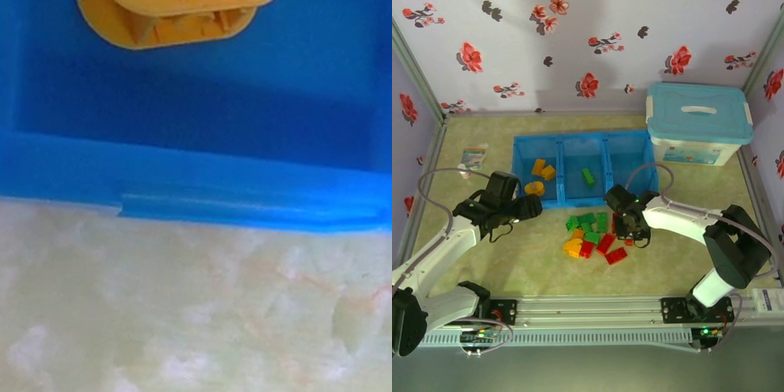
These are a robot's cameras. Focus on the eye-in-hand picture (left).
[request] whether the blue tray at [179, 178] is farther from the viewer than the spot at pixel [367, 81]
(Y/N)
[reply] N
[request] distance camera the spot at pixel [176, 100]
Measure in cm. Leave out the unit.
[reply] 21.0
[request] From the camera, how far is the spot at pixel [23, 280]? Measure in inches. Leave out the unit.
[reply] 7.6
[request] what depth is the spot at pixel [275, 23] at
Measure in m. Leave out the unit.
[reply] 0.223
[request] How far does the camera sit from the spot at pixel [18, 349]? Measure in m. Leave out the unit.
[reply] 0.191
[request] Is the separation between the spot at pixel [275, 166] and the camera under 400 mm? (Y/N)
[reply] Y
